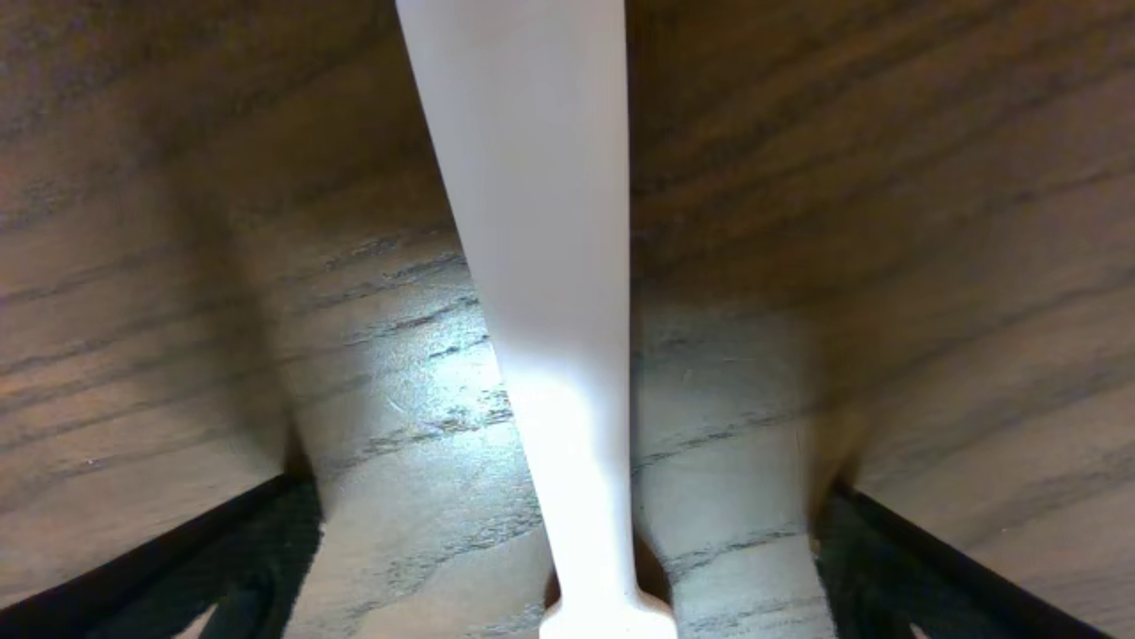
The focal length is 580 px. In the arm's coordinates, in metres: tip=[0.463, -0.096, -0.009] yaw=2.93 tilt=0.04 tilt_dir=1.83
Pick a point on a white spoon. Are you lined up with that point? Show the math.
White spoon: at (518, 61)
Spot straight below the gripper: (561, 528)
Offset right in the picture ≈ -0.004 m
Offset up in the picture ≈ 0.071 m
Picture right, in the arm's axes = (cos(yaw), sin(yaw)) = (cos(2.93), sin(2.93)) = (-0.978, 0.210)
Picture up, in the arm's axes = (-sin(yaw), cos(yaw)) = (-0.210, -0.978)
Move = offset right * picture right + offset up * picture up = -0.004 * (-0.978, 0.210) + 0.071 * (-0.210, -0.978) = (-0.011, -0.070) m
New position = tip + move = (0.463, -0.096) + (-0.011, -0.070) = (0.452, -0.166) m
Length of the move = sqrt((-0.011)^2 + (-0.070)^2) = 0.071 m
Lined up (within 0.02 m)? 0.071 >= 0.02, so no
